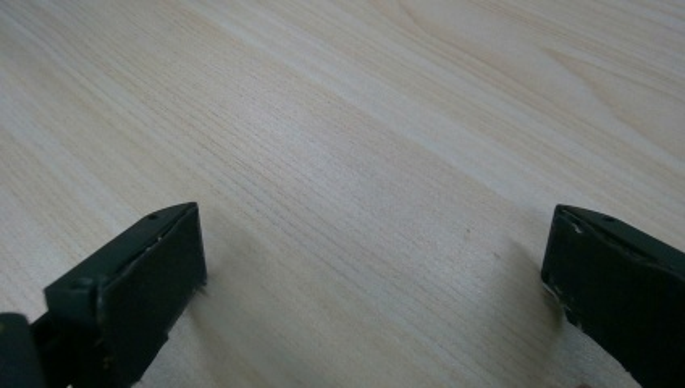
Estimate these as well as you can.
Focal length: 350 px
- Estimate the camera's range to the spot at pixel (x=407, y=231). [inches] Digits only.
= 5.0
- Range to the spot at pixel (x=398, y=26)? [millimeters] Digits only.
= 171
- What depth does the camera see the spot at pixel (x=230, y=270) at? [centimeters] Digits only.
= 12.2
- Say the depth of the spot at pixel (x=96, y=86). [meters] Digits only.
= 0.158
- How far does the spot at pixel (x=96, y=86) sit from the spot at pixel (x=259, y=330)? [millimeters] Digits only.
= 133
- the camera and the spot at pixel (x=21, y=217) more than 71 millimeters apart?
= Yes
